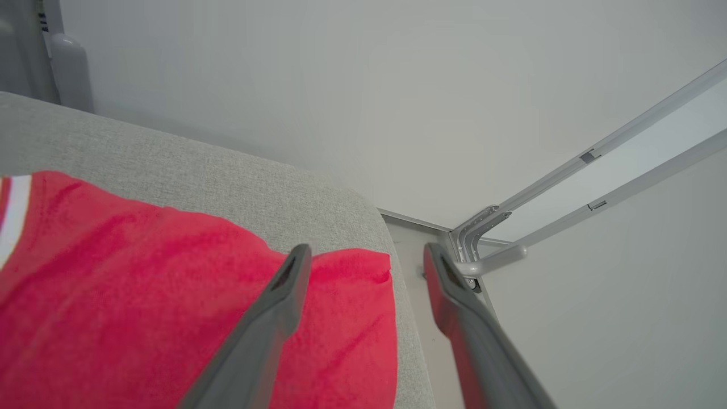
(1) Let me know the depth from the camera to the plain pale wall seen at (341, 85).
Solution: 469 millimeters
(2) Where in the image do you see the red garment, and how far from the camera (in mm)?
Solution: (142, 295), 132 millimeters
